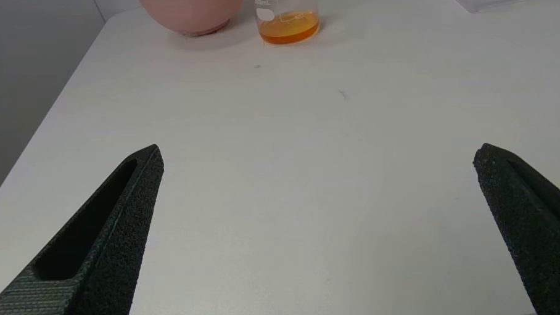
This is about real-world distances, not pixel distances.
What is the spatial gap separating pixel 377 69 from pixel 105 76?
31.6 centimetres

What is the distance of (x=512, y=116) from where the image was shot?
304mm

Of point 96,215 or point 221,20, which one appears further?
point 221,20

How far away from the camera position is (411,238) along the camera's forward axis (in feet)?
0.80

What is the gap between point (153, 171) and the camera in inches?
4.46

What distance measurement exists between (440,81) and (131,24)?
0.45m

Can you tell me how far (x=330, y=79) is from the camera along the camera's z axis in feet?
1.27

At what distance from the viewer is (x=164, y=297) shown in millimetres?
249

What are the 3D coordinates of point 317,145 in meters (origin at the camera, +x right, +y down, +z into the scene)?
(0.031, -0.009, 0.324)

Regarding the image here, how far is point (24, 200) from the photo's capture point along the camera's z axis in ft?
1.13

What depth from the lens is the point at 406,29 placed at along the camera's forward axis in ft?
1.40

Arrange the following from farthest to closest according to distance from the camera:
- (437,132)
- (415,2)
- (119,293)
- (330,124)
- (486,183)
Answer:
(415,2), (330,124), (437,132), (486,183), (119,293)

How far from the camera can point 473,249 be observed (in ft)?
0.76

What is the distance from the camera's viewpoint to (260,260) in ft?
0.84

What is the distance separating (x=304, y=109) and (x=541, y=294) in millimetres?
287

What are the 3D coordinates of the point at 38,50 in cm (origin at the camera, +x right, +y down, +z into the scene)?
(-42.2, -18.7, 70.7)

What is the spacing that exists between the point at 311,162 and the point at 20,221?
24.1cm

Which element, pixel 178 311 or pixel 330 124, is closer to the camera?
pixel 178 311

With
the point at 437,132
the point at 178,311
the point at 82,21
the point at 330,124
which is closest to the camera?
the point at 178,311

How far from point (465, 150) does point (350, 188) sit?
0.09 m

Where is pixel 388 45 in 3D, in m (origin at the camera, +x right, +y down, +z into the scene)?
(0.113, -0.115, 0.411)

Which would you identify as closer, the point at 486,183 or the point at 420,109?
the point at 486,183

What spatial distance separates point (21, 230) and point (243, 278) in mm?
197
